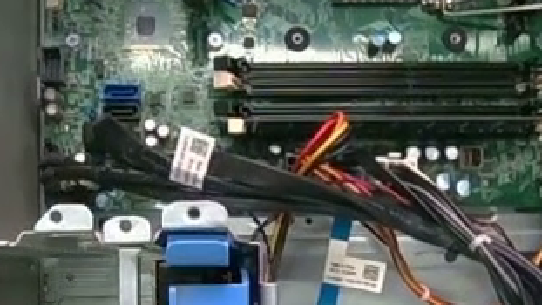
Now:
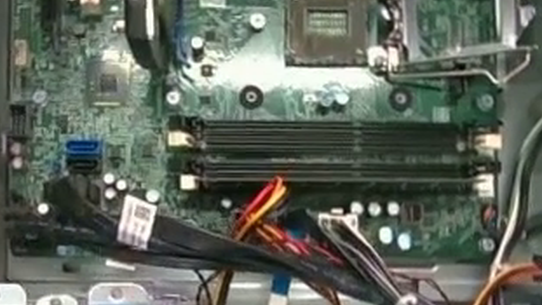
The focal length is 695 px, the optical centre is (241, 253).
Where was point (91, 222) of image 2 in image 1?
[140, 161]
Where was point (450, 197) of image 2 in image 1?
[509, 142]
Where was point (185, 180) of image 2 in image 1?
[233, 123]
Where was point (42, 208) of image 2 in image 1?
[79, 157]
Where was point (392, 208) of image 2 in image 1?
[451, 152]
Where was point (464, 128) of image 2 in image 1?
[525, 67]
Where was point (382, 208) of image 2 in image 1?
[440, 152]
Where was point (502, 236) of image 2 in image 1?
out of view
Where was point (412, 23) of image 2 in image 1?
out of view
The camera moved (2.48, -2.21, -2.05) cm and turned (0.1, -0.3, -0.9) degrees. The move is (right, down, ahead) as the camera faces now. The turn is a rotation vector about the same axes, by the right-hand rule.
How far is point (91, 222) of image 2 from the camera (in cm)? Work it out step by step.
Match in image 1: (140, 161)
Lens distortion: small
Corrected for the turn = (140, 161) rotated by (-0.1, 0.3, 0.9) degrees = (145, 161)
Disparity in y = 161 - 222 = -61 px
Pixels from centre = 161 - 253 = -92 px
Depth = (focal length * move down - pixels from centre * move ahead) / disparity = (695 * (-2.21) - (-92) * (-2.05)) / (-61) = (-1535.95 - 188.6) / (-61) = -1724.55 / (-61) = 28.3 cm
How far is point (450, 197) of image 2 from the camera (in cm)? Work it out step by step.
Match in image 1: (509, 142)
Lens distortion: small
Corrected for the turn = (509, 142) rotated by (-0.1, 0.3, 0.9) degrees = (515, 147)
Disparity in x = 515 - 450 = 65 px
Pixels from centre = 515 - 241 = 274 px
Depth = (focal length * move right - pixels from centre * move ahead) / disparity = (695 * 2.48 - 274 * (-2.05)) / 65 = (1723.6 - (-561.7)) / 65 = 2285.3 / 65 = 35.2 cm
